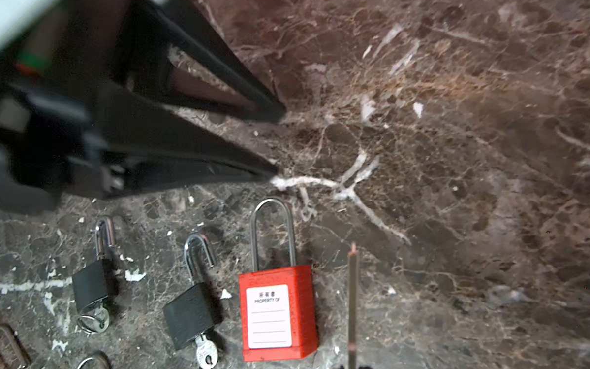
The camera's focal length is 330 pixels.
**Judging by depth only, is the surface at <123, 241> nearer to the viewer than the surface at <194, 152>? (yes/no)**
no

**Tell me how far into the scene the surface at <391, 251> sits, measured from the camera. Tell me briefly.**
About 18 cm from the camera.

**how far away is the surface at <462, 153> from the camera in this shot
Tell me briefly.**
It's about 17 cm away.

**From the camera, how far is the surface at <444, 258>? Tell me briefly.**
Looks like 16 cm.

**How far back from the lens is the surface at <425, 223>? Tell me briefly.**
17 cm from the camera.

**depth of the surface at <528, 19>
Tell me briefly.**
Maybe 16 cm.

**What distance is there between the surface at <391, 251> and the surface at <194, 152>? Tell me briefly.**
approx 11 cm

